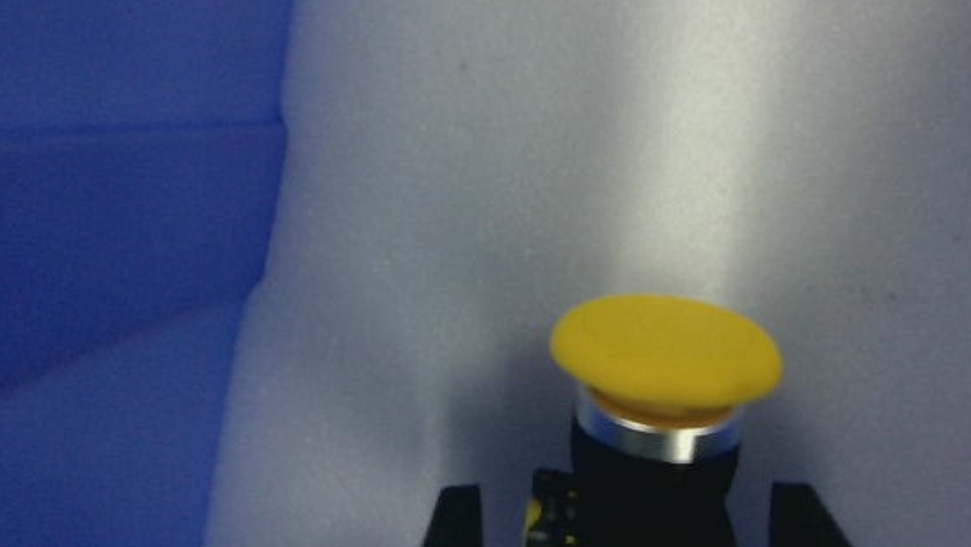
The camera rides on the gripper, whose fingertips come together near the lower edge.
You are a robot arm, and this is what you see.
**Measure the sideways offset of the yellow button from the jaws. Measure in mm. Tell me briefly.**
Maybe 7mm right.

